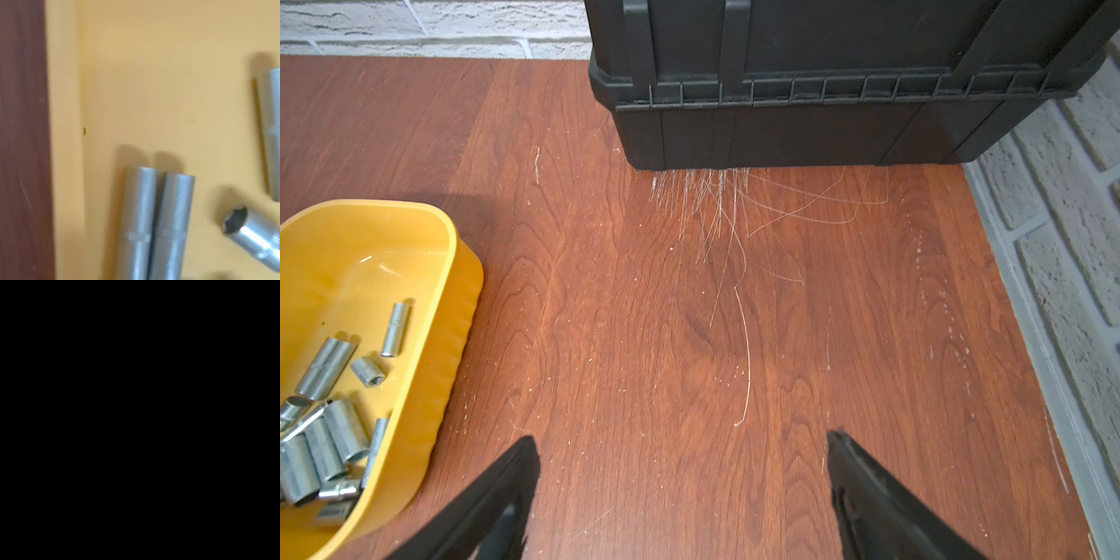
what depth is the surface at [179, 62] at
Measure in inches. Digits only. 5.3
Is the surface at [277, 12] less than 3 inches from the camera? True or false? false
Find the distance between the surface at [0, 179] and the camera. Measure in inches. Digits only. 4.8
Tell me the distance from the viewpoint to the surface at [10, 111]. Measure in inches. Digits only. 4.9
